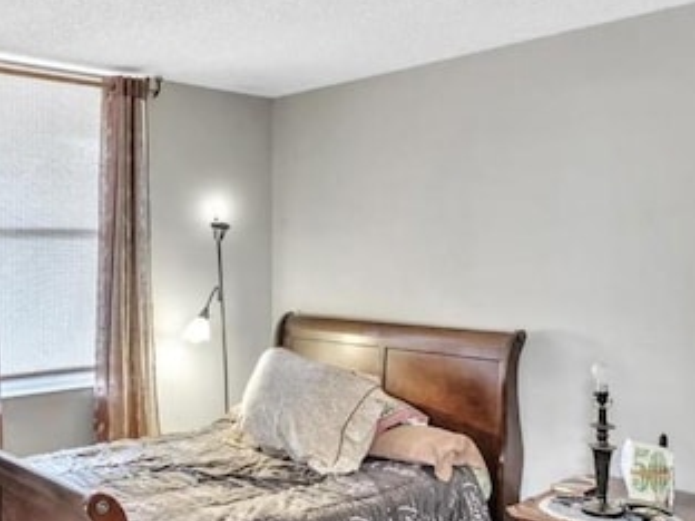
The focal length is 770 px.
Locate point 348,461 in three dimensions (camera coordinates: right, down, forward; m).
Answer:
(0.00, 0.86, 3.29)

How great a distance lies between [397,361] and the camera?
3889mm

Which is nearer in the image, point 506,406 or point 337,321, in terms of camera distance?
point 506,406

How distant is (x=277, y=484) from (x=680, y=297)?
169 cm

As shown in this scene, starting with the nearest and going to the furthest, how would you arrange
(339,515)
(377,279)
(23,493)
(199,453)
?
(23,493) → (339,515) → (199,453) → (377,279)

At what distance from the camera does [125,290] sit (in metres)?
3.82

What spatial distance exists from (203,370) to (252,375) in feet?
1.11

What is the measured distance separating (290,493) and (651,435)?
4.63ft

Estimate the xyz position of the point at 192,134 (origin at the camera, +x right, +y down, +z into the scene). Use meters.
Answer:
(-0.86, -0.70, 4.27)

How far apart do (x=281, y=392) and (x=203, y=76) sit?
67.9 inches

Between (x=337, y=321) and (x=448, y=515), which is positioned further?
(x=337, y=321)

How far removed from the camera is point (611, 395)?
3300 mm

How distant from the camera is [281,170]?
4640mm

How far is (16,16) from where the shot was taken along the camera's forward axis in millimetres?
2913

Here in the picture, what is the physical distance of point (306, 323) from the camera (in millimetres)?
4356

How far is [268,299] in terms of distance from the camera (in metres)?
4.67

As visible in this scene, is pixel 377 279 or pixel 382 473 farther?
pixel 377 279

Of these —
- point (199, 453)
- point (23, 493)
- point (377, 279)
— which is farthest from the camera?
point (377, 279)

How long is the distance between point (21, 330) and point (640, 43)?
2912mm

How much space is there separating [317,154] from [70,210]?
1.45 meters

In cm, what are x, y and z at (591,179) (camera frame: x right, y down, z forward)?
(97, -32, 341)

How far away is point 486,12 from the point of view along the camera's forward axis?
3.16 m

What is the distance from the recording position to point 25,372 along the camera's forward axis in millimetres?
3512
